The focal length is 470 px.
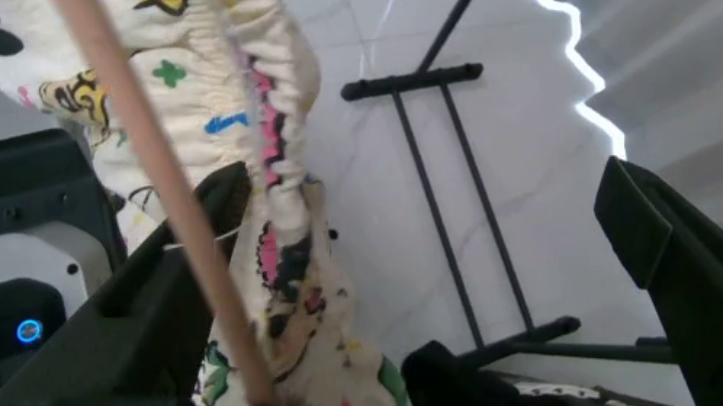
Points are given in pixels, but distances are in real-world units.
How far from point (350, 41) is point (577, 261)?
2.713ft

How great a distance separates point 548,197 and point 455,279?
0.349 meters

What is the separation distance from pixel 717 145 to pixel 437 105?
72.0 centimetres

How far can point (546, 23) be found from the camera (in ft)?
4.453

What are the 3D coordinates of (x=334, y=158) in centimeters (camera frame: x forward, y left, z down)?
(114.8, 6.4, -11.0)

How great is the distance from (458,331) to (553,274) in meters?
0.299

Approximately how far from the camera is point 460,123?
1.234m

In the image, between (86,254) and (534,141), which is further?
(534,141)

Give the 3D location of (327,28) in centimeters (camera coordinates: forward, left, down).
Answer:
(122.3, 8.9, -46.0)

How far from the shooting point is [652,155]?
1.314 metres

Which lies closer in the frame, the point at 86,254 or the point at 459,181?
the point at 86,254

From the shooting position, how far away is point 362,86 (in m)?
1.170

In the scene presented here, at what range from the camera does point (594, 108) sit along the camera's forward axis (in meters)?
1.318

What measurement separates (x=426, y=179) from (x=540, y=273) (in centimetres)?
37.7

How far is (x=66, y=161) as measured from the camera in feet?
1.346

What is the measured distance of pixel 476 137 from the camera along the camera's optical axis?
1.233 meters

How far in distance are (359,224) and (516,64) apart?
2.153 feet

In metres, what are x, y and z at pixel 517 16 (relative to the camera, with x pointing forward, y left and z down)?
(1.343, -0.461, -0.553)

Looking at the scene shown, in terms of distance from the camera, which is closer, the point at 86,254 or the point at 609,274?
the point at 86,254

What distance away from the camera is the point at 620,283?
47.52 inches

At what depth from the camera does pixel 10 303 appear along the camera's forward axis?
0.377 meters
